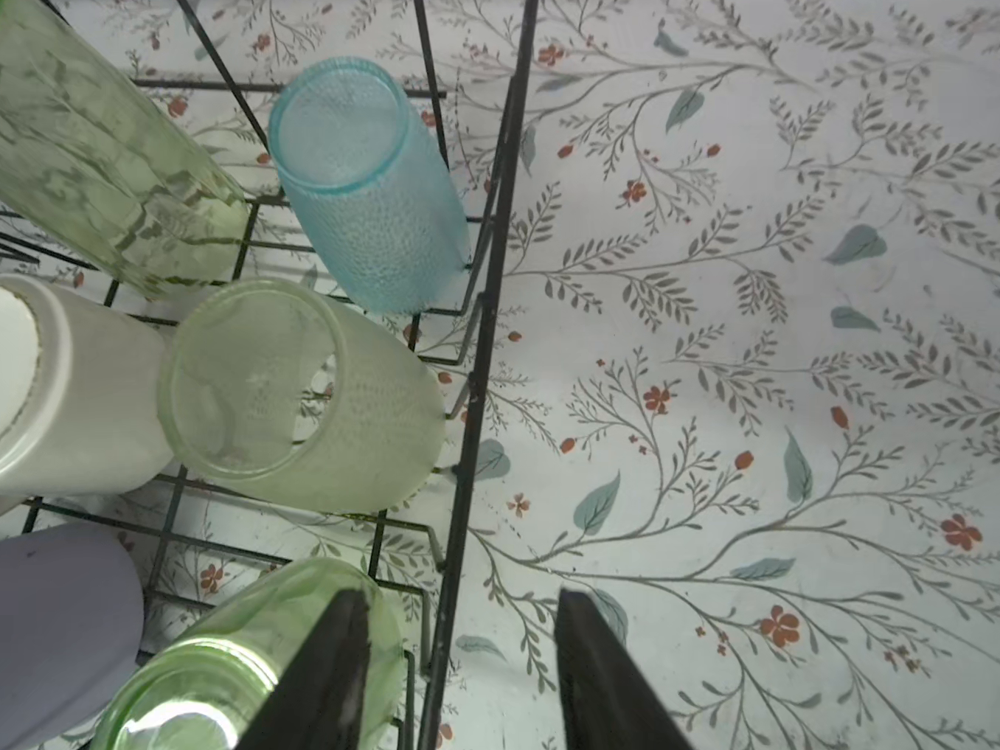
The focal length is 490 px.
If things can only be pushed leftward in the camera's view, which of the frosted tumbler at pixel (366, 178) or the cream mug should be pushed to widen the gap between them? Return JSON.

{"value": "the cream mug"}

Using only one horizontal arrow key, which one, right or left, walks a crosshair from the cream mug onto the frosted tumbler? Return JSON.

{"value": "right"}

